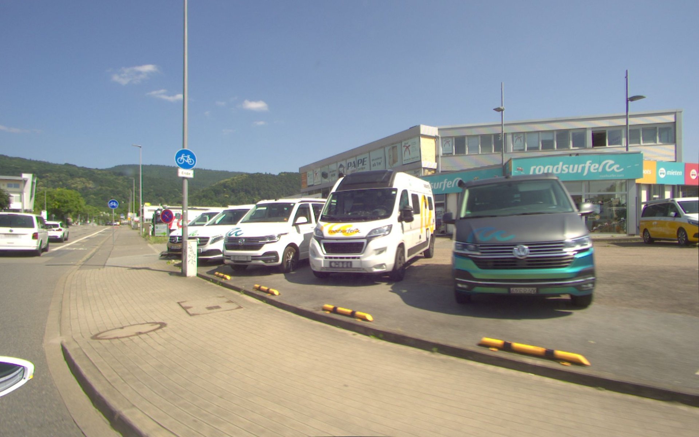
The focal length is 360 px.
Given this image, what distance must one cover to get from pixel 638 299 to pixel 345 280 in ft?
17.0

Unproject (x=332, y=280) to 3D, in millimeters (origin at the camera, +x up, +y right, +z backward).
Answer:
(-1211, -406, -8156)

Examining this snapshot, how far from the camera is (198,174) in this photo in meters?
10.5

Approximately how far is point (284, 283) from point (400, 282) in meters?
2.55

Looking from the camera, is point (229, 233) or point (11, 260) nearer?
point (229, 233)

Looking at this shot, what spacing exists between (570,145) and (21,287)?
4107 centimetres

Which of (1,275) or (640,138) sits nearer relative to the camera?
(1,275)

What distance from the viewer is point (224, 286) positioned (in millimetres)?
8308

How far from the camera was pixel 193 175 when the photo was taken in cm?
1064

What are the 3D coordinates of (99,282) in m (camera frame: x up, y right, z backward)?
(-1.43, -6.45, -9.23)

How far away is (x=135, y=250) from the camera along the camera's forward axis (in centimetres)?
1909

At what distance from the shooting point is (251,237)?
9.01 m

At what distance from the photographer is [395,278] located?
755 centimetres

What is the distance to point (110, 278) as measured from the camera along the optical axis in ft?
32.4

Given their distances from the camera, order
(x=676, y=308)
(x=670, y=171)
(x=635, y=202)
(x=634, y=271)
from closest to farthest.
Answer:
1. (x=676, y=308)
2. (x=634, y=271)
3. (x=635, y=202)
4. (x=670, y=171)

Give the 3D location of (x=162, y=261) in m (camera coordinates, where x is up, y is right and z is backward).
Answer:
(-1.29, -6.90, -13.14)

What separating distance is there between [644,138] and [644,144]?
4.62 metres

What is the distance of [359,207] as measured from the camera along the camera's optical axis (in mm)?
9423

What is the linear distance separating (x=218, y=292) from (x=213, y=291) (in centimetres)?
27

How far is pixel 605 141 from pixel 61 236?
51338 mm

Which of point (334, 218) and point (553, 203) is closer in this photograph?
point (553, 203)

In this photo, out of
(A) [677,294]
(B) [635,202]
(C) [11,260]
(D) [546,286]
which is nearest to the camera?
(D) [546,286]

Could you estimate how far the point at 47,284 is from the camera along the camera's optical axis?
9058 millimetres
